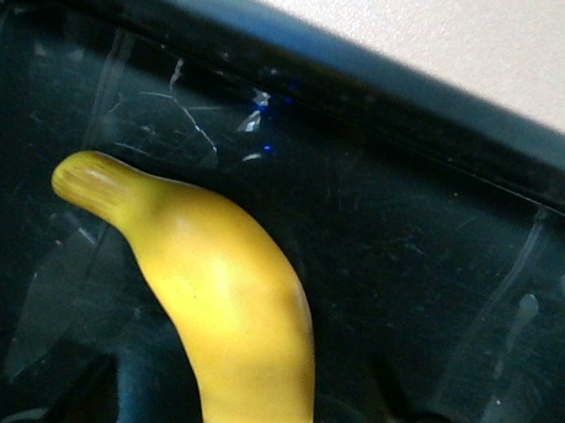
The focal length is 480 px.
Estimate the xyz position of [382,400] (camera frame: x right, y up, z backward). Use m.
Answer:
(0.025, -0.048, -0.125)

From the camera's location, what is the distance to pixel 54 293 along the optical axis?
0.540 ft

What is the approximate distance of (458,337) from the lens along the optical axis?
16.8cm

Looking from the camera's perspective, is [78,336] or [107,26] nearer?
[107,26]

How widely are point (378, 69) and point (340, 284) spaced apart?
74mm

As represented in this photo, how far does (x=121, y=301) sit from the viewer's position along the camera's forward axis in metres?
0.165

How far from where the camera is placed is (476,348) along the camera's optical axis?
16.9 centimetres

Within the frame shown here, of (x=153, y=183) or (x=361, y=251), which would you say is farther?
(x=361, y=251)

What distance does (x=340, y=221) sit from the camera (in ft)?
0.513

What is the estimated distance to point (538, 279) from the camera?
16.2 centimetres

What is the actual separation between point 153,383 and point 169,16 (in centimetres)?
12.6

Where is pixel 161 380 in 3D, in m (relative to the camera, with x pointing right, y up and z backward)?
(-0.044, -0.061, -0.174)

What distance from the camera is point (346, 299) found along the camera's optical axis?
164 millimetres

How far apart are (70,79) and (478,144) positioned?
4.82 inches

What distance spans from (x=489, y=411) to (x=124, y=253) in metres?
0.141

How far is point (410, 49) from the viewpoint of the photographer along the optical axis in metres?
0.143

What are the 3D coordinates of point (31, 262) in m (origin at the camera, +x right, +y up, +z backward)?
(-0.086, -0.017, -0.162)

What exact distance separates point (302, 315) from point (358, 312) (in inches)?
1.58

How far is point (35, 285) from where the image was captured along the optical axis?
0.538 feet

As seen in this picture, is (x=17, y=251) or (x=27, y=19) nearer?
(x=27, y=19)

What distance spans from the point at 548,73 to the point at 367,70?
0.210ft
